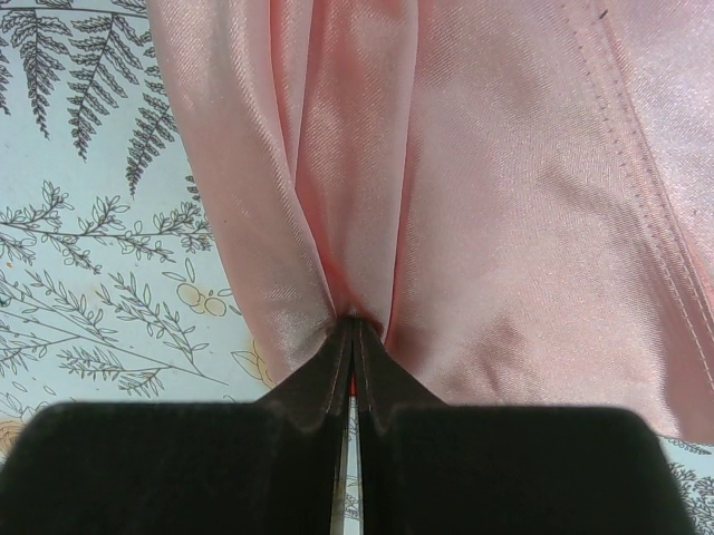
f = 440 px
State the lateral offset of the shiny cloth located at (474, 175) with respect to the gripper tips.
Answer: Right 0.033 meters.
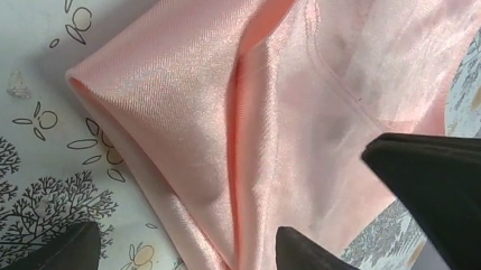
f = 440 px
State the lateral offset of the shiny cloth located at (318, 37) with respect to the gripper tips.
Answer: Right 0.056 meters.
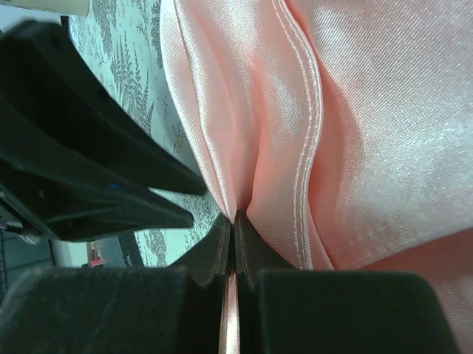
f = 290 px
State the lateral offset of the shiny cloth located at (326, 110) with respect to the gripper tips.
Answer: Right 0.030 meters.
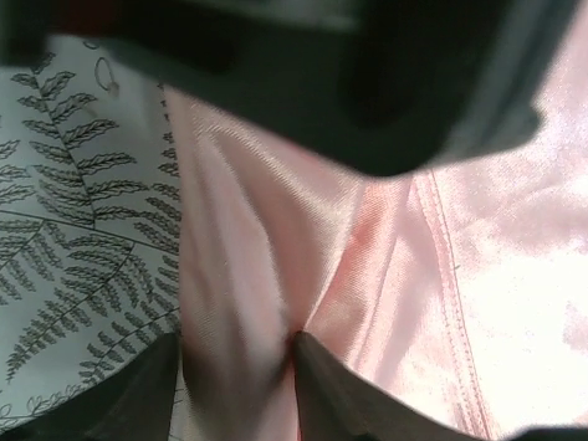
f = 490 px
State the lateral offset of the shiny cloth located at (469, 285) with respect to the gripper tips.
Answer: Right 0.081 meters.
